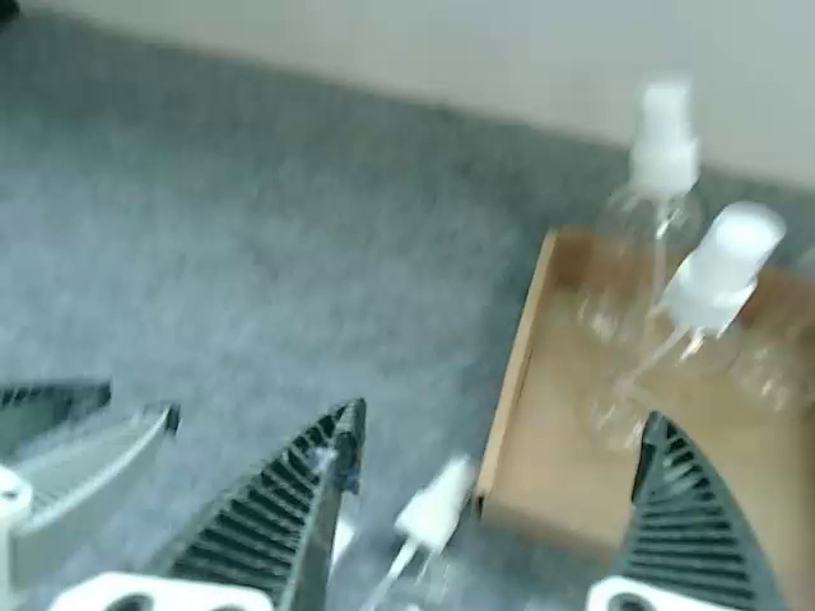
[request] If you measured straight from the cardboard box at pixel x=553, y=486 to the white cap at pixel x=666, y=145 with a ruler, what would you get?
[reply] About 6 inches
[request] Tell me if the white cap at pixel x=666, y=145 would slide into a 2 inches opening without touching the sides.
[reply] Yep
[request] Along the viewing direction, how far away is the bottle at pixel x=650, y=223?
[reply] About 9 inches
